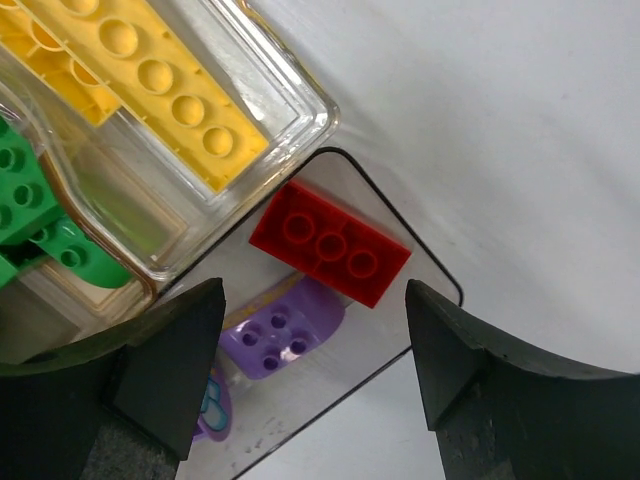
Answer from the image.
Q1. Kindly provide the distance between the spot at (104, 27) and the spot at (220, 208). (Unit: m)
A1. 0.081 metres

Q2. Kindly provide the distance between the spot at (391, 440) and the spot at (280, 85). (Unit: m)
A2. 0.205 metres

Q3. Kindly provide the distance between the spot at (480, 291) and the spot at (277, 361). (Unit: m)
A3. 0.110 metres

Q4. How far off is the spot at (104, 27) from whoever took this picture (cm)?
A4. 13.2 centimetres

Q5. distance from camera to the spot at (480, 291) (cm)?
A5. 20.5 centimetres

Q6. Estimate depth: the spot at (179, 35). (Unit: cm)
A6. 16.1 centimetres

